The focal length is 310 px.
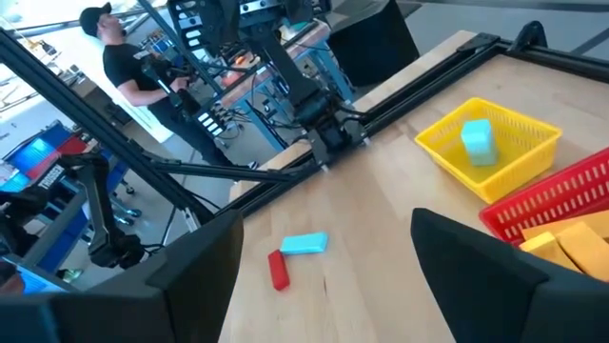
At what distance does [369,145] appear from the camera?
64.4 cm

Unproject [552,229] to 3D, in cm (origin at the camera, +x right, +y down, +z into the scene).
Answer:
(25.4, 6.0, 31.0)

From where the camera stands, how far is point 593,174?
30.8 centimetres

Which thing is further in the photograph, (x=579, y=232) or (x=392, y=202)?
(x=392, y=202)

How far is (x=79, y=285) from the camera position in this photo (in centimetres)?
319.4

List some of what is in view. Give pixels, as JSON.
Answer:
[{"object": "person", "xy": [125, 66]}]

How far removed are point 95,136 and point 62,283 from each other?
3016mm

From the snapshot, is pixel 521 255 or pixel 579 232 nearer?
pixel 521 255

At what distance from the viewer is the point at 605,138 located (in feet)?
1.206

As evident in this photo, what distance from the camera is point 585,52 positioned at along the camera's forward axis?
5.131 feet

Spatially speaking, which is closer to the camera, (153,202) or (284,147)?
(284,147)

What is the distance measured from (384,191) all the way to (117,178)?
4.079 metres

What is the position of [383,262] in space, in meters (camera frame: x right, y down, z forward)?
(0.112, 0.128, 0.426)

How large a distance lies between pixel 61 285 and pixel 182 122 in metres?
2.047

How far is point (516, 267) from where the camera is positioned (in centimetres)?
6.4

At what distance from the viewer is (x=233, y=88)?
6.175ft

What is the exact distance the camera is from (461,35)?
732 mm

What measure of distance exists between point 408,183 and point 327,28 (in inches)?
58.94
